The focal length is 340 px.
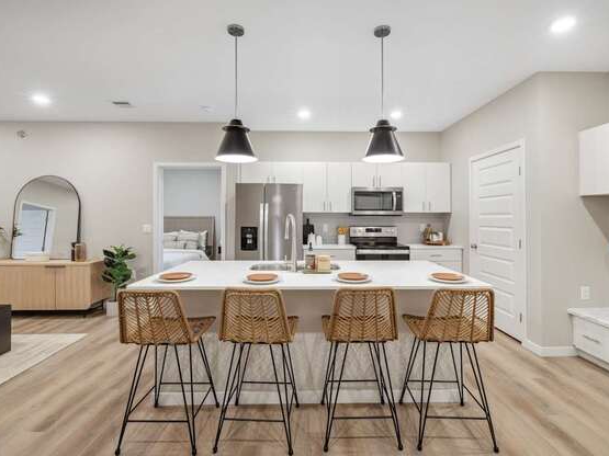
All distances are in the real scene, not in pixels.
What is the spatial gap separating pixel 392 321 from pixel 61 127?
522 centimetres

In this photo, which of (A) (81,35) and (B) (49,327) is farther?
(B) (49,327)

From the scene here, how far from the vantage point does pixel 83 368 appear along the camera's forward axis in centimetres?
283

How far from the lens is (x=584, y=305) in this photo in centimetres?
323

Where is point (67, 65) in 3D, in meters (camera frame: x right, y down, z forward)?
(-2.17, -1.49, 3.05)

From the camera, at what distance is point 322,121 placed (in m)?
4.65

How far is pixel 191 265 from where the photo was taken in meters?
2.75

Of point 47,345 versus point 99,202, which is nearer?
point 47,345

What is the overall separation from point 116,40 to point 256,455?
3086 mm

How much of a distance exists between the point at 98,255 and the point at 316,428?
4.12 m

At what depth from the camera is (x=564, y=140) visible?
10.6 ft

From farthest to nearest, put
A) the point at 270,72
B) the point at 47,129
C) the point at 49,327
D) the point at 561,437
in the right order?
the point at 47,129 > the point at 49,327 > the point at 270,72 > the point at 561,437

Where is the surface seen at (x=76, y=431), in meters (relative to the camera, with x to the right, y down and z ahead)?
(-1.36, 1.21, 1.98)

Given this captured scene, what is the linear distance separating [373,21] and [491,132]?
90.6 inches

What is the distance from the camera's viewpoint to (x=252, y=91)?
3662 millimetres

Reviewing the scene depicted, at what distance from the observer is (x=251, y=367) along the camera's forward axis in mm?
2311

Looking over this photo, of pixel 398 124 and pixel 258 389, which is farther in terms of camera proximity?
pixel 398 124

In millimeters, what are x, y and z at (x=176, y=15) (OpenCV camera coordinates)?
(-901, -1487, 2357)

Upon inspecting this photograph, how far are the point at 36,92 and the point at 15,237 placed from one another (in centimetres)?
215

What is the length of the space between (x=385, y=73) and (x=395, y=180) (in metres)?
1.96

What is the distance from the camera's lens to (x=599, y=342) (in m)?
2.90

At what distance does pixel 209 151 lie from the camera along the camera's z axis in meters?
4.88

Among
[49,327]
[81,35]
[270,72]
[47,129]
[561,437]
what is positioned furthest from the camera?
[47,129]
